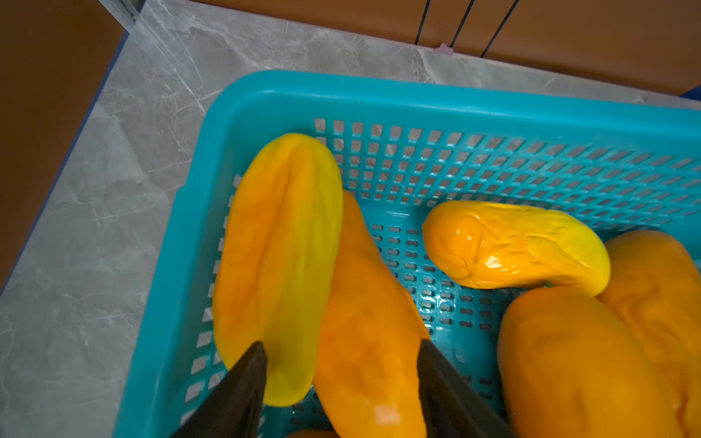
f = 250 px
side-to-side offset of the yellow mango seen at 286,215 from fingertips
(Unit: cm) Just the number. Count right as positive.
-2.5
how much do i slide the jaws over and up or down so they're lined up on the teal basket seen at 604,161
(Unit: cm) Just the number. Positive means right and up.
+14.2, +5.2
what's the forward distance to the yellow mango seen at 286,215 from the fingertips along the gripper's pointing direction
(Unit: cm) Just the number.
3.4
